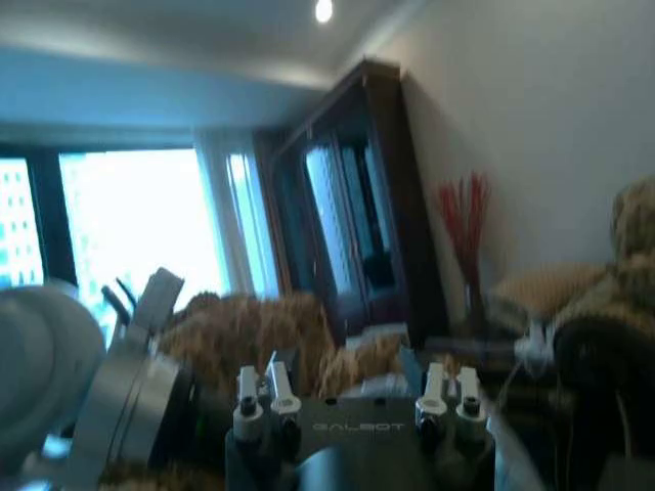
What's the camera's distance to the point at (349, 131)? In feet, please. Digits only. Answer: 8.6
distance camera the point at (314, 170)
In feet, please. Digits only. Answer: 10.0
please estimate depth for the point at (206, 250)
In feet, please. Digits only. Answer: 10.9
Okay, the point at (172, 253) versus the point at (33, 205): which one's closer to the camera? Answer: point at (33, 205)
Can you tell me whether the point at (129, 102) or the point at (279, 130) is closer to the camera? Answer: point at (129, 102)
